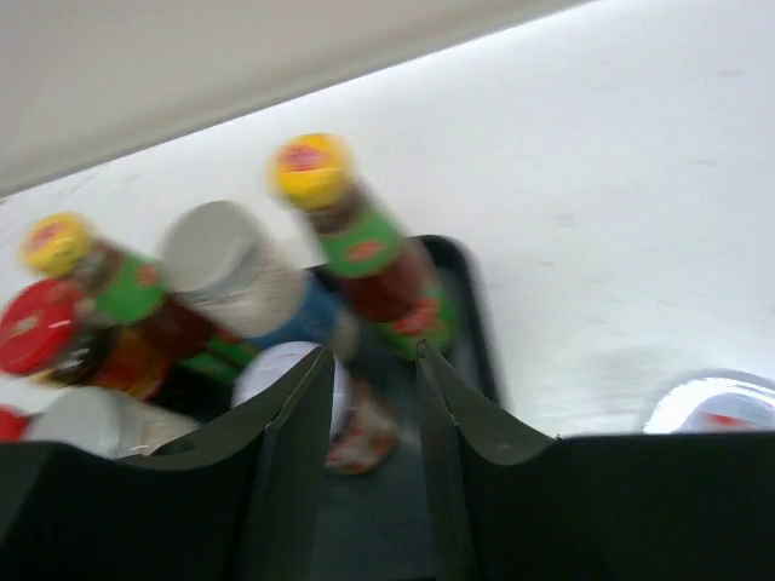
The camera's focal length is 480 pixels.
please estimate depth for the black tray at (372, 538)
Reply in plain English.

The camera is separated from the black tray at (372, 538) by 298 mm.

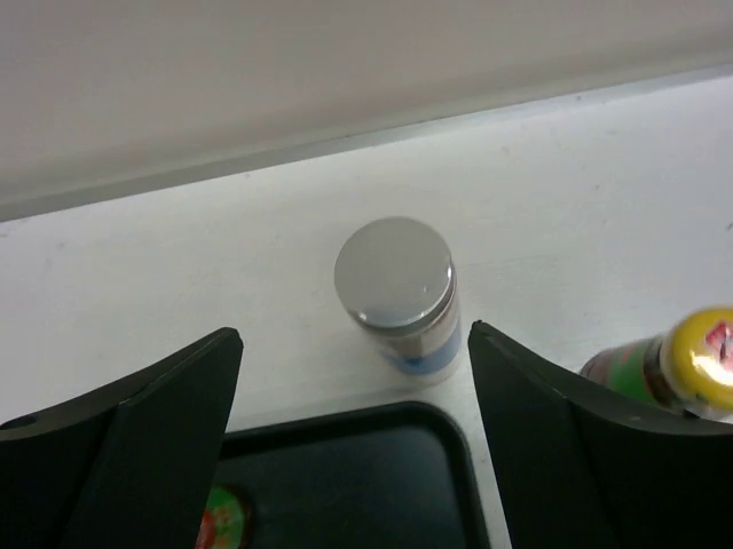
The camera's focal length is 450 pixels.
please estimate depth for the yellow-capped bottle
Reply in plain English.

The camera is separated from the yellow-capped bottle by 139 mm.

